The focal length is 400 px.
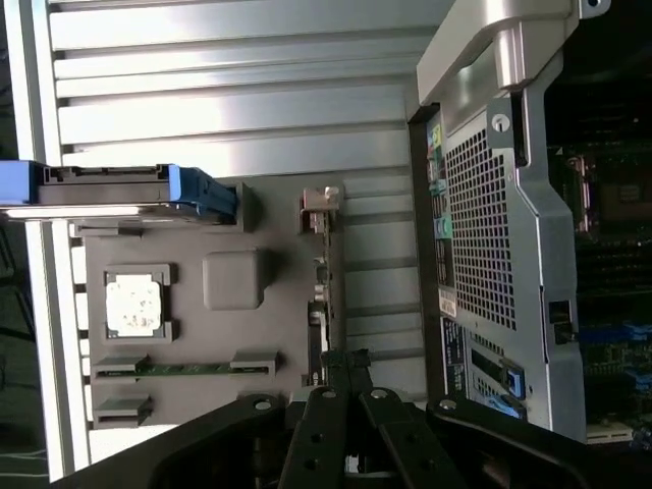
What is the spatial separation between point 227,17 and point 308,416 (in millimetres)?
351

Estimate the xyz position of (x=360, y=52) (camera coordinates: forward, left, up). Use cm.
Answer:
(34.2, -3.0, 16.9)

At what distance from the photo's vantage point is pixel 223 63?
0.34 m

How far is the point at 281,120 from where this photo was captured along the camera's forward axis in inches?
13.50

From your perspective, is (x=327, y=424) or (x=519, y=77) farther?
(x=519, y=77)

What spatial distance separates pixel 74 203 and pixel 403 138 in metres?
0.26

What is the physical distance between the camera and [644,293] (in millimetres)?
332

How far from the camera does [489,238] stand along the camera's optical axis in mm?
230

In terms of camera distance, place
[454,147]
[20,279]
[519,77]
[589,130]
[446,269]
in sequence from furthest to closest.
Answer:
[20,279] → [589,130] → [446,269] → [454,147] → [519,77]

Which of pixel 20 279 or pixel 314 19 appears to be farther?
pixel 20 279

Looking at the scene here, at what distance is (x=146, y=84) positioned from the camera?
13.44 inches

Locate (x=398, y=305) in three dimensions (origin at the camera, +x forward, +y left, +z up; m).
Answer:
(0.348, -0.064, -0.048)

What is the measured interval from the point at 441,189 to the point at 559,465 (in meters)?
0.25

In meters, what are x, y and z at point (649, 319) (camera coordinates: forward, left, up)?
(0.333, -0.273, -0.059)

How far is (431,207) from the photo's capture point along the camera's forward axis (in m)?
0.33

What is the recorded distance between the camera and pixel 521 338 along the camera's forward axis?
0.661ft

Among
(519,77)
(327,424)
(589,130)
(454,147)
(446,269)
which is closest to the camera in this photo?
(327,424)

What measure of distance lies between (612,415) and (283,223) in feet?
1.05

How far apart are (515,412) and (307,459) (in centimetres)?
17.2

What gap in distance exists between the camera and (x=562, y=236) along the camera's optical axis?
179mm

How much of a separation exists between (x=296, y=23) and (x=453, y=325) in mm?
288

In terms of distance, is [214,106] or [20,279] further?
[20,279]

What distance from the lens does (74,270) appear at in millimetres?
342
